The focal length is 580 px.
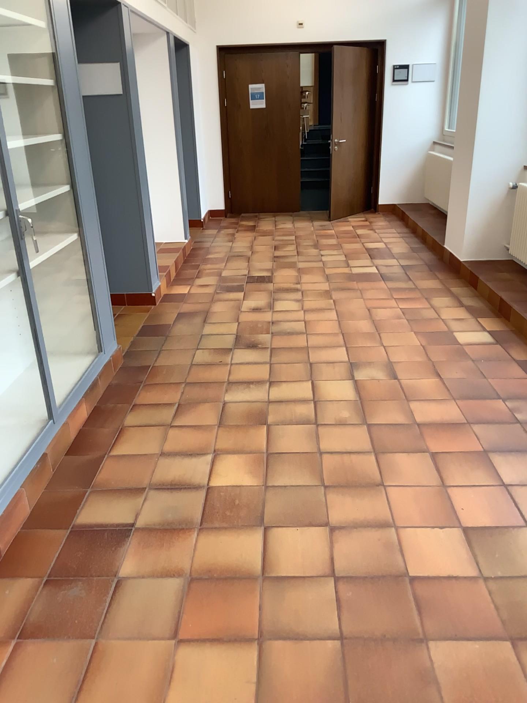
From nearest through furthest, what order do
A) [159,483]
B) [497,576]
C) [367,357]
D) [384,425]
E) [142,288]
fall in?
[497,576] → [159,483] → [384,425] → [367,357] → [142,288]

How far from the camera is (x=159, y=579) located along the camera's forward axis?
1.99 m

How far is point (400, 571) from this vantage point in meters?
1.99

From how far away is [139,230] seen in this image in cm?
461

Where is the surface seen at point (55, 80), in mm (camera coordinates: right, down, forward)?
(-1040, -1324, 2922)

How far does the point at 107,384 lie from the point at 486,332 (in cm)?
253

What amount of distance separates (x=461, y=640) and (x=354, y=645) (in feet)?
1.05

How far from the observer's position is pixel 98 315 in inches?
138

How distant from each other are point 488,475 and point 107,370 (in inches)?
86.7

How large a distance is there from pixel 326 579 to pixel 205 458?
35.3 inches

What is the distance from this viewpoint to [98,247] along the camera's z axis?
3387 millimetres

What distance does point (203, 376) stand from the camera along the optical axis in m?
3.49

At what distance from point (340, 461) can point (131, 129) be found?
3111mm

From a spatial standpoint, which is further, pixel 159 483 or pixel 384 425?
pixel 384 425

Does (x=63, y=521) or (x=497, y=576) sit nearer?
(x=497, y=576)

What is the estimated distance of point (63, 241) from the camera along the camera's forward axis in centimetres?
316

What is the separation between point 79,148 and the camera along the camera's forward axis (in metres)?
3.12

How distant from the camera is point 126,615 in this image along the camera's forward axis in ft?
6.08

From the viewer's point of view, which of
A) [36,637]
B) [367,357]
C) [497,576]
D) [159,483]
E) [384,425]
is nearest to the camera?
[36,637]

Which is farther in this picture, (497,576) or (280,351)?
(280,351)

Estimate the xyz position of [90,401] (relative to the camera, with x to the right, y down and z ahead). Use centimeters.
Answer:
(-95, 31, 321)

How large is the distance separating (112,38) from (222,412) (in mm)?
2976

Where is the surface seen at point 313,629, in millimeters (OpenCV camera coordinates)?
(154, 869, 1776)
